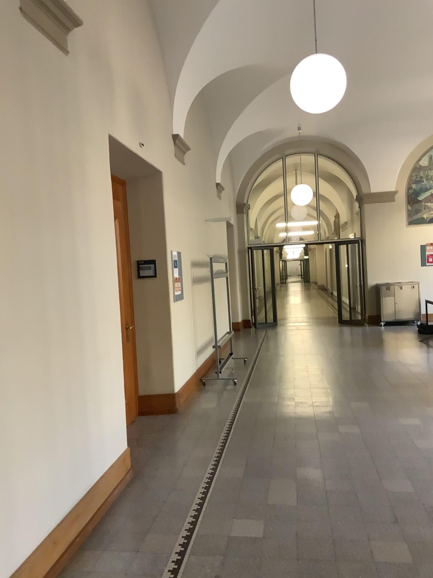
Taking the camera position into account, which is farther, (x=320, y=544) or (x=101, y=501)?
(x=101, y=501)

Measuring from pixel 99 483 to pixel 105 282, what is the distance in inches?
53.9

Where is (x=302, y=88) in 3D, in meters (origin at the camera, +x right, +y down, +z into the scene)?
(0.75, -1.68, 4.15)

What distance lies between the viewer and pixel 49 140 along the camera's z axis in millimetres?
2768

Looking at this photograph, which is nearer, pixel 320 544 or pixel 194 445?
pixel 320 544

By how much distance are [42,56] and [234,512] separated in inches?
118

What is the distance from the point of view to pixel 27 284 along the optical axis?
2.46m

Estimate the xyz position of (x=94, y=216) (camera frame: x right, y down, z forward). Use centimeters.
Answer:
(-85, -46, 337)

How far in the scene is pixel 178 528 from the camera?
2.93m

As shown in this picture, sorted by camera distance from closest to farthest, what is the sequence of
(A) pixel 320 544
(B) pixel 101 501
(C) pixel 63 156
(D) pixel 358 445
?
(A) pixel 320 544 < (C) pixel 63 156 < (B) pixel 101 501 < (D) pixel 358 445

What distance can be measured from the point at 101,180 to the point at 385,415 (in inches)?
136

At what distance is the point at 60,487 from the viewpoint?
2713 millimetres

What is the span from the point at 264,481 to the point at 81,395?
4.90 ft

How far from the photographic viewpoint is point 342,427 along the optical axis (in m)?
4.52

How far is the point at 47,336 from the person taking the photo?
2635 mm

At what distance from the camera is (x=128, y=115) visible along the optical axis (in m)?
4.30

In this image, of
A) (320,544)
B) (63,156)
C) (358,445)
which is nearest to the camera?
(320,544)

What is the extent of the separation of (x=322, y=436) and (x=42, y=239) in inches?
119

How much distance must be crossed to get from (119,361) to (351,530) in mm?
2023

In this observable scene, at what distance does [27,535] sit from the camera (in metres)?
2.39

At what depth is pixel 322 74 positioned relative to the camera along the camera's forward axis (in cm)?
407

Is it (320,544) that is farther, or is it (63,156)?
(63,156)

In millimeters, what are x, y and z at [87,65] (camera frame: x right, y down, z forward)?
(-906, -1540, 3412)
